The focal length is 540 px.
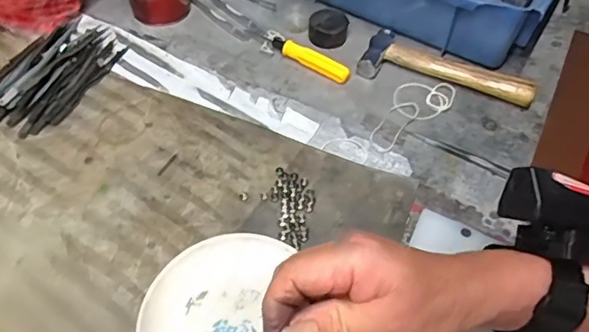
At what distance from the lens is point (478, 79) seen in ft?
1.609

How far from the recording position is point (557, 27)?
560 millimetres

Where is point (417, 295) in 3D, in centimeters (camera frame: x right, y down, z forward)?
(6.0, 6.3, 26.5)

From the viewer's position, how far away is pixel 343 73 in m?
0.495

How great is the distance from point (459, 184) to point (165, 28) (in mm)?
321

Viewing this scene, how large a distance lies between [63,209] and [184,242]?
9.7 cm

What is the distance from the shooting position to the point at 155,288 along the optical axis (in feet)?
1.157

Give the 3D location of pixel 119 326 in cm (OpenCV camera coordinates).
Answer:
(-11.3, 10.3, 35.6)

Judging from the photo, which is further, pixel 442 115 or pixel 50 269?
pixel 442 115

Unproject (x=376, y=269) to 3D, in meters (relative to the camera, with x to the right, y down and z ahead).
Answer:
(0.040, 0.050, 0.263)

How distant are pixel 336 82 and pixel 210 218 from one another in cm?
18.1

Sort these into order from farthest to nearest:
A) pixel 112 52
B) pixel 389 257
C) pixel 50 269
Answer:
pixel 112 52 → pixel 50 269 → pixel 389 257

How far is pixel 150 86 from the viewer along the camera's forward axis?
0.491 m

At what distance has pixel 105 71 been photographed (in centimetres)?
49.8

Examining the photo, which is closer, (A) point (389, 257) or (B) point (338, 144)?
(A) point (389, 257)

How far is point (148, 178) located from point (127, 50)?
15.5 centimetres

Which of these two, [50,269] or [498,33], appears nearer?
[50,269]

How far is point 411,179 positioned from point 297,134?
4.04 inches

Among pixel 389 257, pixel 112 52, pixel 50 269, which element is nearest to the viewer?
pixel 389 257

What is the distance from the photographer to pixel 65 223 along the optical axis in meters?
0.401

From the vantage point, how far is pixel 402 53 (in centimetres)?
50.8

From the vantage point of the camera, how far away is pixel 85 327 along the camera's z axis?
353 millimetres

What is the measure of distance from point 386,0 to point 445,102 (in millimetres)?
120
